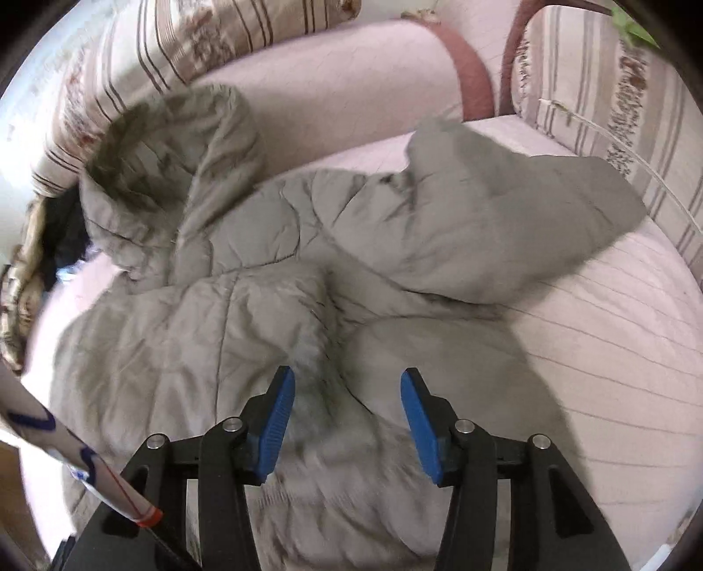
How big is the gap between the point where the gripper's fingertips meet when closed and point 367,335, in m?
0.051

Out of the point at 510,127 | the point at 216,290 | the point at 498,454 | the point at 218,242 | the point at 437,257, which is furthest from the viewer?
the point at 510,127

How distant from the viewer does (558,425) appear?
99mm

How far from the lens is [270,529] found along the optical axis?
0.358ft

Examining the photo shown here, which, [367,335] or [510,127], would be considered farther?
[510,127]

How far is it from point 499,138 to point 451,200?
304 mm

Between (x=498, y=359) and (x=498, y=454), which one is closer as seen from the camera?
(x=498, y=454)

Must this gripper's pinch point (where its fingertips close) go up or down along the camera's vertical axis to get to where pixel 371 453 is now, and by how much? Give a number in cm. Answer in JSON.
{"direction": "down", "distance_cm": 4.2}

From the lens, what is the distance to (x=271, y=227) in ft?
0.825

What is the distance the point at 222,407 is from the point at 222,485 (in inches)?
4.48

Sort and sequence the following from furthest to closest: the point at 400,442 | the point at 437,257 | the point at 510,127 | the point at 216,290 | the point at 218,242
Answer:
the point at 510,127, the point at 218,242, the point at 216,290, the point at 437,257, the point at 400,442

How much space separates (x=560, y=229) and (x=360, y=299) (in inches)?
7.26

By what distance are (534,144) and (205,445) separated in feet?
1.722

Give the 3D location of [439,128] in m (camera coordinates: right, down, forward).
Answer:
(0.080, -0.152, 0.189)

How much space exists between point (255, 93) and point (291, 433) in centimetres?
44.1

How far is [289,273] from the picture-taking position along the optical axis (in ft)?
0.704

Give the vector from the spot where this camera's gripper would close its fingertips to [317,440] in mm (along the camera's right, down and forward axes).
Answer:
(-18, 40, 7)

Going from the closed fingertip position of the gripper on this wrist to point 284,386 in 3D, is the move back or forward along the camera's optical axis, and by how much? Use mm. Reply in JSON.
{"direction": "back", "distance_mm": 24}

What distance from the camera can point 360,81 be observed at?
0.320 metres

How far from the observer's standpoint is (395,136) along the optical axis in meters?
0.398

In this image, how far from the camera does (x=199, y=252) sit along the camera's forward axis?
25.9 centimetres

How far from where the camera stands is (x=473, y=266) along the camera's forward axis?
165 mm

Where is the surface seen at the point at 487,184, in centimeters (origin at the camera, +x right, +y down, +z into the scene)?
(9.9, -8.4, 15.9)

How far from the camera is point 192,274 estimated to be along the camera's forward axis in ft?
0.810

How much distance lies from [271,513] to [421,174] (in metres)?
0.263

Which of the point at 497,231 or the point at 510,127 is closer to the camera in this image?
the point at 497,231

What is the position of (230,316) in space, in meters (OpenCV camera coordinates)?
(-0.094, 0.010, 0.205)
